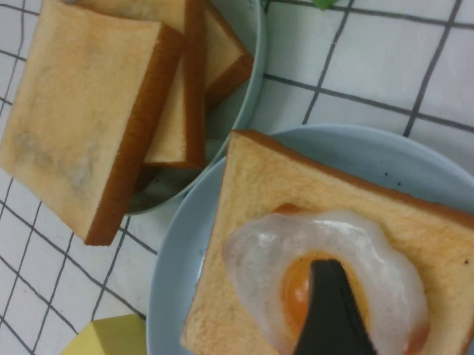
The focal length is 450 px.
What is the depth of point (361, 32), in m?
0.214
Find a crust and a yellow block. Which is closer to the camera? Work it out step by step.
Crust: at (166, 54), depth: about 22.1 cm
Yellow block: at (113, 336), depth: about 25.2 cm
Compare the depths: 22.1 < 25.2
Answer: crust
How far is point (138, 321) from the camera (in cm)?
27.4
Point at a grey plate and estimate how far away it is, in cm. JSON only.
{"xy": [368, 152], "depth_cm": 19.3}
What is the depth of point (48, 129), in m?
0.264
